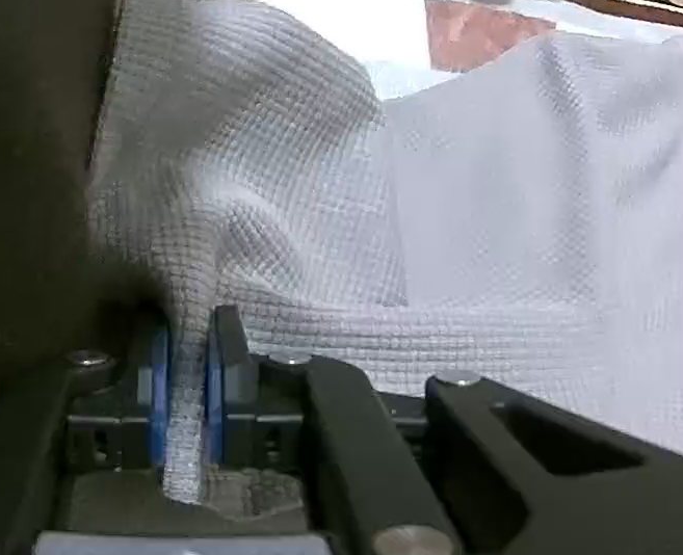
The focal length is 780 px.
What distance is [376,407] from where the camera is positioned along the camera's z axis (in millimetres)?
96

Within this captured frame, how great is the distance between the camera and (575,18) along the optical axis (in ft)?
1.250

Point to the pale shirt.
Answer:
(638,227)

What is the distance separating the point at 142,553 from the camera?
64 mm

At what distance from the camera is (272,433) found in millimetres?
101

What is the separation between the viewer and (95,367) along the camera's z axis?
103mm

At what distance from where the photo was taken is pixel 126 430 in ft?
0.311

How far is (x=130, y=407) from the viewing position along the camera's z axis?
98 millimetres

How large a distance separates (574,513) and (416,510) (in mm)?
16

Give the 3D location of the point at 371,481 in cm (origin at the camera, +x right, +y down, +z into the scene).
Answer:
(0.4, 2.1, 7.8)

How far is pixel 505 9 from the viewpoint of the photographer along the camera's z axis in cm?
37.4

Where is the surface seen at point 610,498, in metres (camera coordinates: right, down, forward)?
(0.028, 0.023, 0.073)
